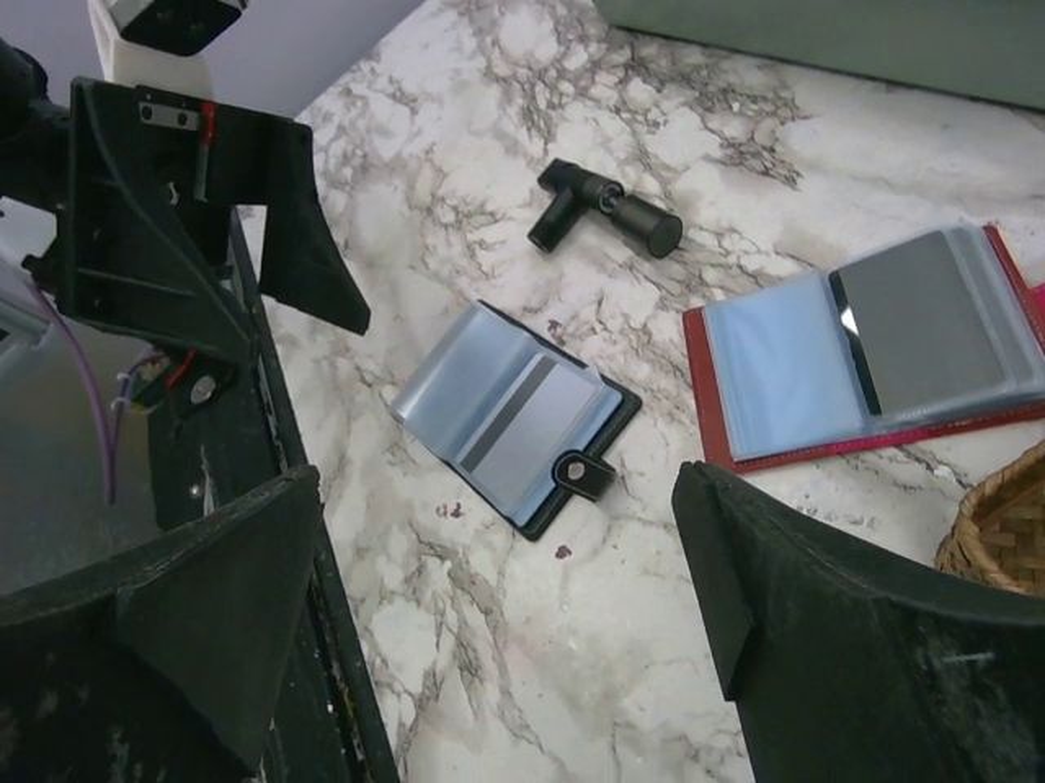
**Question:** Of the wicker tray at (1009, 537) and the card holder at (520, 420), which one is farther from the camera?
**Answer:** card holder

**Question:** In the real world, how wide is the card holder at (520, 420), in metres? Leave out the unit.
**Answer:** 0.098

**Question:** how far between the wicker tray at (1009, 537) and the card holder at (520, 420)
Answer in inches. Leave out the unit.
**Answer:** 9.7

